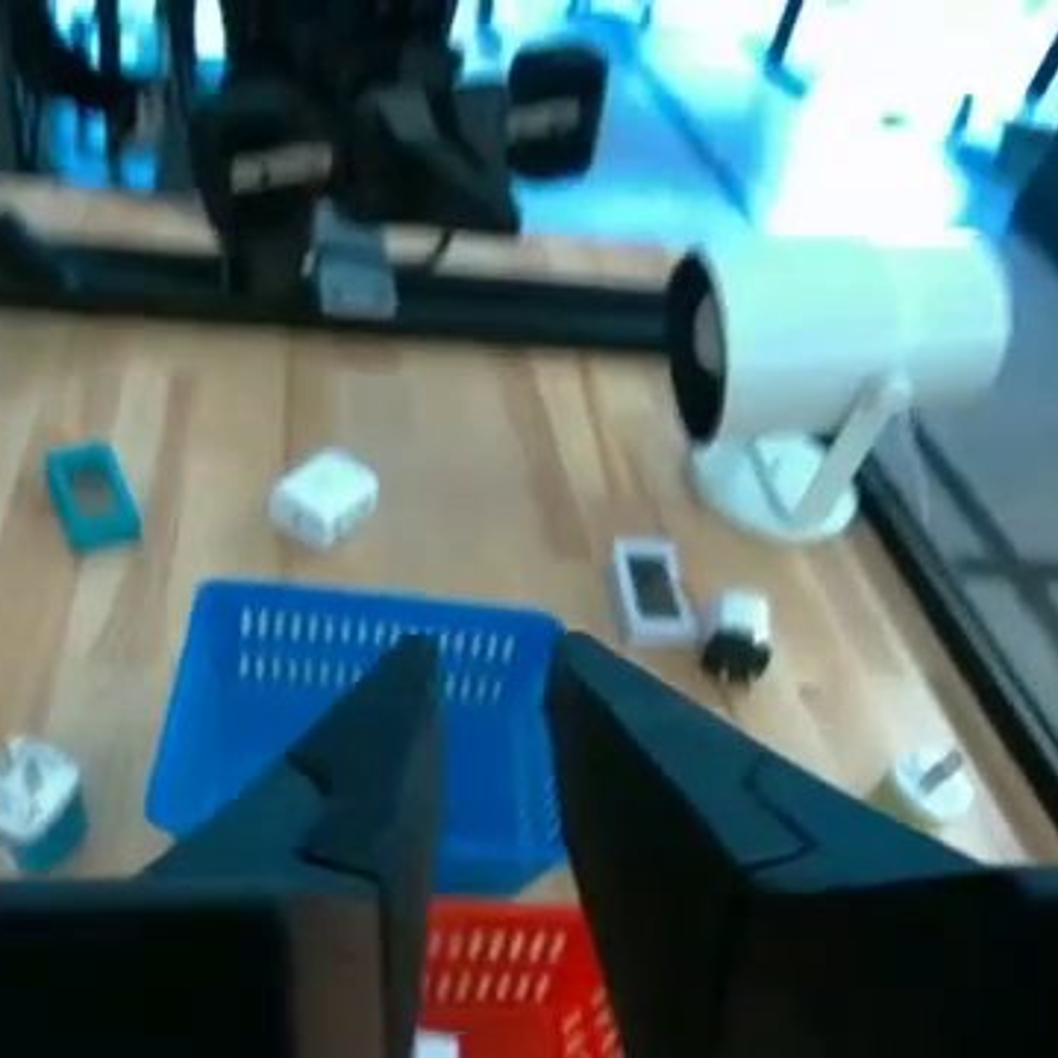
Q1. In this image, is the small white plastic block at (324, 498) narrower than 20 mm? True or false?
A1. False.

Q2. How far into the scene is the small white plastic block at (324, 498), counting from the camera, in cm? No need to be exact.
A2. About 49 cm.

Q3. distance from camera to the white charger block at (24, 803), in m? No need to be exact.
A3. It's about 0.33 m away.

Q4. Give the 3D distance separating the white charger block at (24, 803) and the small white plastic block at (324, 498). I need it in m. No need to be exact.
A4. 0.21 m

